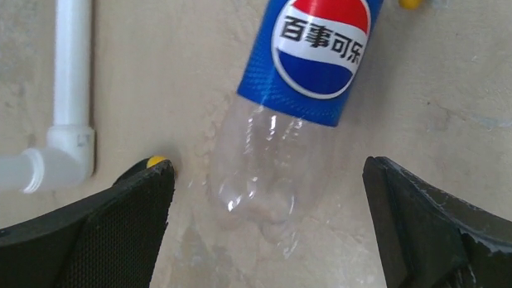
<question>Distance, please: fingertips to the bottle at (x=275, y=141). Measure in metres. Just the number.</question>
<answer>0.027</answer>
